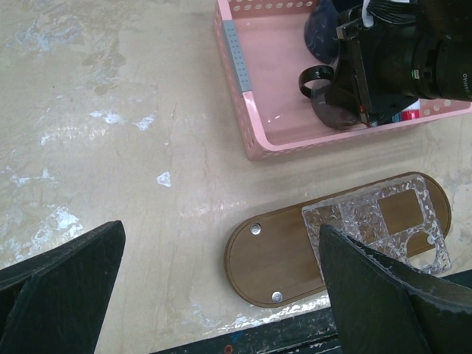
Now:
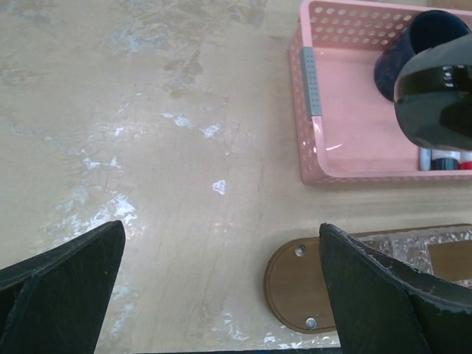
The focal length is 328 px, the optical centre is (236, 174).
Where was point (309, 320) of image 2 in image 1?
[275, 294]
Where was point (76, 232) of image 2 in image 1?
[17, 255]
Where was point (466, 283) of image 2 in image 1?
[412, 230]
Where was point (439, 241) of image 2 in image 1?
[383, 196]
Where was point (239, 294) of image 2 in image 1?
[203, 283]
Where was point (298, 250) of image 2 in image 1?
[253, 229]
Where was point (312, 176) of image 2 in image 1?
[255, 152]
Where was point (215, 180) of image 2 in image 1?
[159, 173]
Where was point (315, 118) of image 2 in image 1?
[246, 94]
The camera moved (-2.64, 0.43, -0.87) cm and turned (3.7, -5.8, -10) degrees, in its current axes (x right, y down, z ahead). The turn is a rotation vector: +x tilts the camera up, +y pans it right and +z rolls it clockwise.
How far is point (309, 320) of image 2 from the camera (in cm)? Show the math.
In image 1: (275, 294)
Lens distortion: small
With the camera's turn undone = (275, 294) rotated by (-3.7, 5.8, 10) degrees = (286, 329)
Parallax in x = 286 - 309 = -23 px
Pixels from centre = 286 - 236 = 50 px
Depth = (focal length * move right - pixels from centre * move ahead) / parallax = (328 * (-2.64) - 50 * (-0.87)) / (-23) = (-865.92 - (-43.5)) / (-23) = -822.42 / (-23) = 35.8 cm
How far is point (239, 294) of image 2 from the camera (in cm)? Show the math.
In image 1: (203, 283)
Lens distortion: small
With the camera's turn undone = (203, 283) rotated by (-3.7, 5.8, 10) degrees = (215, 301)
Parallax in x = 215 - 239 = -24 px
Pixels from centre = 215 - 236 = -21 px
Depth = (focal length * move right - pixels from centre * move ahead) / parallax = (328 * (-2.64) - (-21) * (-0.87)) / (-24) = (-865.92 - 18.27) / (-24) = -884.19 / (-24) = 36.8 cm
